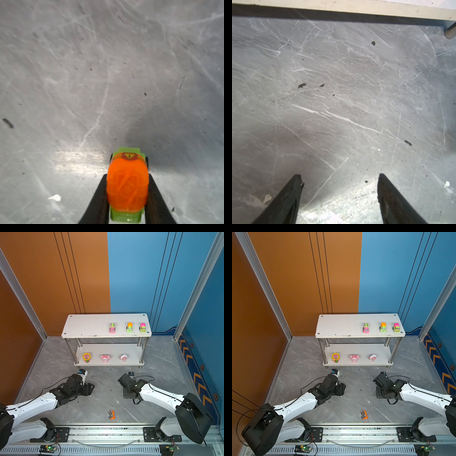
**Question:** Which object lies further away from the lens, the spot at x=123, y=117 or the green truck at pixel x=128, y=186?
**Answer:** spot at x=123, y=117

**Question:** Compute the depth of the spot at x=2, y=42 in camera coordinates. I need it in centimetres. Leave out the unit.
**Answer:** 13.7

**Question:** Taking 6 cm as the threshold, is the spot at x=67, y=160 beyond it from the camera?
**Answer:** Yes

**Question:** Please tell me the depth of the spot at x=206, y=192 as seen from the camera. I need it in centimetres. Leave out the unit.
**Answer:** 12.0

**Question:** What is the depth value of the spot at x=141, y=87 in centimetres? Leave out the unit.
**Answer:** 12.0

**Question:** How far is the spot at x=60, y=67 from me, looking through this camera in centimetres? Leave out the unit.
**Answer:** 13.1

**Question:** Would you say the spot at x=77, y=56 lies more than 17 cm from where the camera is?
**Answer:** No

